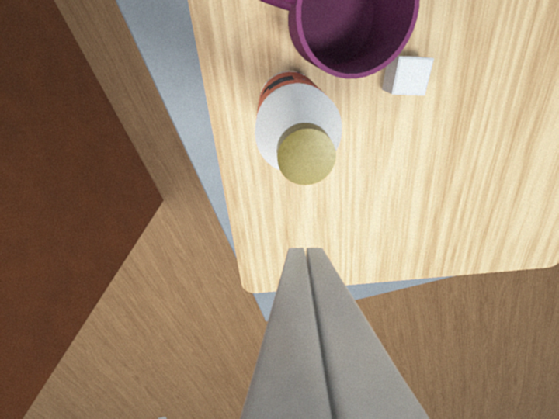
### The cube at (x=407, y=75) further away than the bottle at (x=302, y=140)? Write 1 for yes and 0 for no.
1

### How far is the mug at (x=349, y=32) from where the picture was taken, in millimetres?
Depth: 266mm.

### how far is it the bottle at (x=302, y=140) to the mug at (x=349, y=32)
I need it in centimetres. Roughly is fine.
About 17cm apart.

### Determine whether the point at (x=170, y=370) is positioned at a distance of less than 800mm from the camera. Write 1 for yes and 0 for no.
0

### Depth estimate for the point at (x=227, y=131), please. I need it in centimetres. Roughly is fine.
I'd say 31cm.

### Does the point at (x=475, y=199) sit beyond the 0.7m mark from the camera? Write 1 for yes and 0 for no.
0

